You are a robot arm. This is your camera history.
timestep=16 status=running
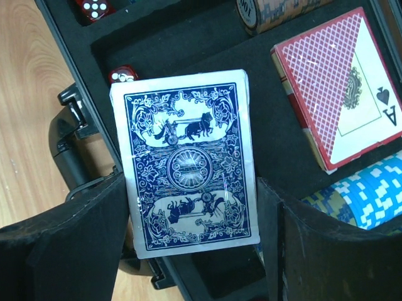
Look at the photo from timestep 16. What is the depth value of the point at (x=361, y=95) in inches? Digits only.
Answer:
6.9
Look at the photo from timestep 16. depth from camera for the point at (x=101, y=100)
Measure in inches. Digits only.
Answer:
7.0
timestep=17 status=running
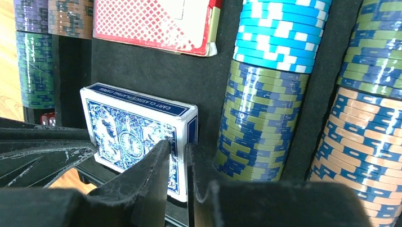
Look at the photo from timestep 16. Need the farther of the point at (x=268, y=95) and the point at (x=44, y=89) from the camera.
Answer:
point at (x=44, y=89)
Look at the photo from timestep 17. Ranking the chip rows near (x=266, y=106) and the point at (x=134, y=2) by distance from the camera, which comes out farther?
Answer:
point at (x=134, y=2)
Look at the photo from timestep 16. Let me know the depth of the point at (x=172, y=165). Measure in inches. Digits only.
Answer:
5.1
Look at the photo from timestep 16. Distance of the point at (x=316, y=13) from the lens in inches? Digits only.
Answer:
7.0
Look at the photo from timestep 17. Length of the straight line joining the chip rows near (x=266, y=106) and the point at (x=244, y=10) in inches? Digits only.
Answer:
1.9
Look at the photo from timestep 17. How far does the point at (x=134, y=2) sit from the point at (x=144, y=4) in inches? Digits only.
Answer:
0.3
